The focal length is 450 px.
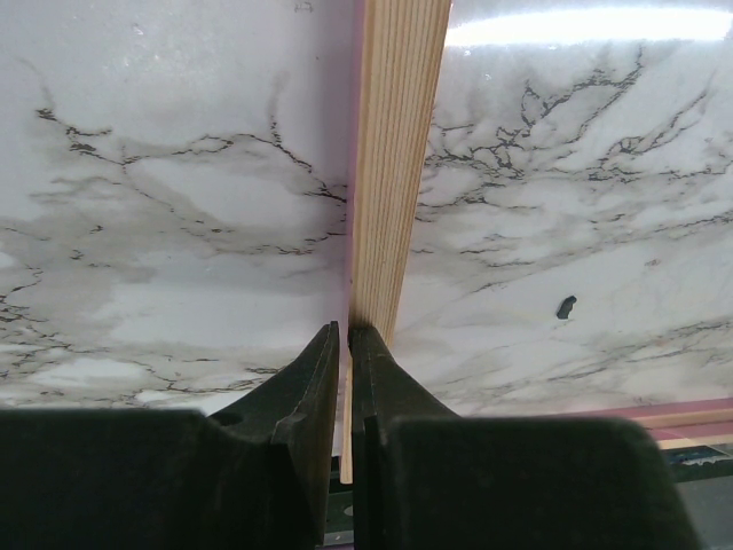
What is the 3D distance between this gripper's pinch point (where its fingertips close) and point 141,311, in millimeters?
75

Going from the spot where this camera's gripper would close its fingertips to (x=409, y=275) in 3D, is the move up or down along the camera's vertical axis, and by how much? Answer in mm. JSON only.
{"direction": "up", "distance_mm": 20}

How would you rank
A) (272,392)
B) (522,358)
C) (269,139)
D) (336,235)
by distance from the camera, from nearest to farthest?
(272,392), (269,139), (336,235), (522,358)

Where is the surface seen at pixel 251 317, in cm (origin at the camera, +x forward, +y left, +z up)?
(16.8, 4.4, -1.4)

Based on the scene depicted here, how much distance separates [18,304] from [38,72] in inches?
3.37

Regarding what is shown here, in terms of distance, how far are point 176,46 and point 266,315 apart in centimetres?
9.5

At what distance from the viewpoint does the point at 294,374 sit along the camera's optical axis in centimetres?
9.8

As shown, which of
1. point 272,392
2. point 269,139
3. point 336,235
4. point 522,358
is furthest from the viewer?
point 522,358

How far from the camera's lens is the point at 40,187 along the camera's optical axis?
11.9 cm

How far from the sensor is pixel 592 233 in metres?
0.156

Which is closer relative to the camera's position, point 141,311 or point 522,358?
point 141,311

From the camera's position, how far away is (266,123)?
11.3cm

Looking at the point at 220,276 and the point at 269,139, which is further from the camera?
the point at 220,276

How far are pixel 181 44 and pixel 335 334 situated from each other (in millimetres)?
82

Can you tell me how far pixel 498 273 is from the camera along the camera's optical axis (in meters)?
0.166

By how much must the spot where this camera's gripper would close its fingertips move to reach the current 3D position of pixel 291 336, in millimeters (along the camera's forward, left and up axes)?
(29, 25, -3)

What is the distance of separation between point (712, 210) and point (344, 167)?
131mm

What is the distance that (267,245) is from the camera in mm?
143

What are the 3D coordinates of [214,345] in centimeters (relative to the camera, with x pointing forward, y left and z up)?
(17.7, 6.1, -2.6)

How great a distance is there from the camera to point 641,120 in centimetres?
12.6

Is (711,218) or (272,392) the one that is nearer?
(272,392)

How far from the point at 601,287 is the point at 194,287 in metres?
0.155

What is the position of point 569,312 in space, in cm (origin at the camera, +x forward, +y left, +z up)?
(18.9, -8.5, -1.3)

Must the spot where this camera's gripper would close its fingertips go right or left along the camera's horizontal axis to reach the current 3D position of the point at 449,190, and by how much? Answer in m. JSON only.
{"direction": "right", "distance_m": 0.031}

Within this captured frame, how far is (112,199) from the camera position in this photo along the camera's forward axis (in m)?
0.124

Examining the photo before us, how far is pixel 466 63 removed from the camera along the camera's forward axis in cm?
10.8

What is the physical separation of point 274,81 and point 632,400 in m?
0.267
